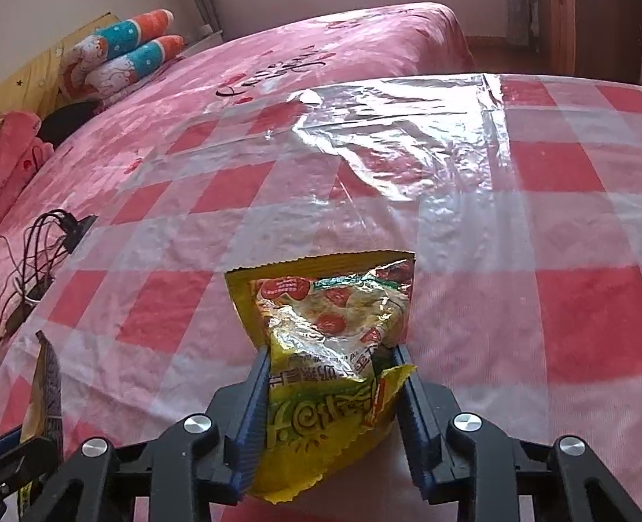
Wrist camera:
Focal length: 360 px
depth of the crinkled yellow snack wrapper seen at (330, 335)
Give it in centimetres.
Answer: 11.6 centimetres.
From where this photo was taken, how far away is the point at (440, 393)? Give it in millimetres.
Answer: 88 millimetres.
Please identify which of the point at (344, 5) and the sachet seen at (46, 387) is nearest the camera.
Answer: The sachet seen at (46, 387).
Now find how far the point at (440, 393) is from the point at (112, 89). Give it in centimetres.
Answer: 207.2 centimetres.
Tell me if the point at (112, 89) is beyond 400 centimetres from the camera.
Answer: No.
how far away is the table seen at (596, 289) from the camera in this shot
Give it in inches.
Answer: 4.8 inches.
